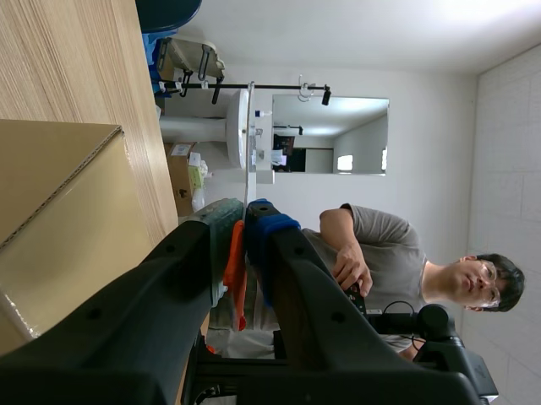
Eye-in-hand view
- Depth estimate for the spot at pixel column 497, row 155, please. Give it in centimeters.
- About 214.4 cm.
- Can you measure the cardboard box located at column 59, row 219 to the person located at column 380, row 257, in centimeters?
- About 100.2 cm.
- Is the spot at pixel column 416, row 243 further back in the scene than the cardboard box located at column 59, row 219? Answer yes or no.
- Yes.
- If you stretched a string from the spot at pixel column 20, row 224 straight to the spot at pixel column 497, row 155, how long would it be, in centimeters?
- About 257.1 cm.
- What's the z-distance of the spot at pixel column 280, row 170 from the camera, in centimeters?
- About 253.5 cm.
